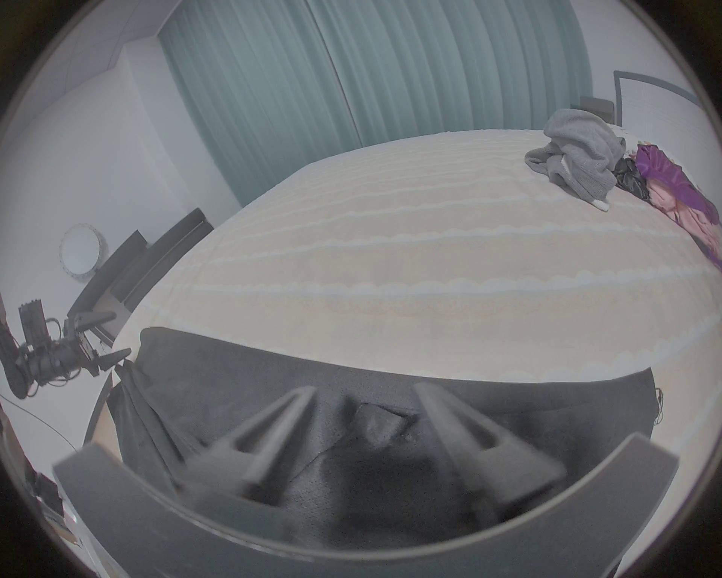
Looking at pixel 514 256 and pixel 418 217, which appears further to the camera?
pixel 418 217

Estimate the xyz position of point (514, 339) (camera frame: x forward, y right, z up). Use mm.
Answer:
(101, 97, -32)

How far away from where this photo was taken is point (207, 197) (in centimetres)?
162.8

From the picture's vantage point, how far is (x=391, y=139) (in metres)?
1.142

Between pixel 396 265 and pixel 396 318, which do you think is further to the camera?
pixel 396 265

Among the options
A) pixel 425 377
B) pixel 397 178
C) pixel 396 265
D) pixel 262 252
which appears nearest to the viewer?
pixel 425 377

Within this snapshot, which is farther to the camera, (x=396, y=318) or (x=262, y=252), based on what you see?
(x=262, y=252)

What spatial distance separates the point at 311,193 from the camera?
48.4 cm

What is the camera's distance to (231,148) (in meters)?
1.472

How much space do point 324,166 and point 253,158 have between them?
1309 millimetres

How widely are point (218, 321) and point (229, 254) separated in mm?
219

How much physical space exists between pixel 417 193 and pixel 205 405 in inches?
14.59

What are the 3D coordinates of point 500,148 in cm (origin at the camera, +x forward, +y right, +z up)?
(39.0, 38.6, 38.7)

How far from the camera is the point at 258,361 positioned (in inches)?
5.79

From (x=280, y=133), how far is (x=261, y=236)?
1591 mm

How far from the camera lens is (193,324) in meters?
0.231

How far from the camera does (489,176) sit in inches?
10.49

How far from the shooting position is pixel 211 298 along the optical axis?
262 mm

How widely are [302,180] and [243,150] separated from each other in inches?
59.13

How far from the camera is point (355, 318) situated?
0.500 ft

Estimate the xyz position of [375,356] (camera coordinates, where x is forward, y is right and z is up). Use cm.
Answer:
(12.4, 1.0, -4.5)

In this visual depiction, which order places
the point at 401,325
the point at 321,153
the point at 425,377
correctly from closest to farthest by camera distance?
the point at 425,377, the point at 401,325, the point at 321,153

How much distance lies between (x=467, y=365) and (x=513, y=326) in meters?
0.043
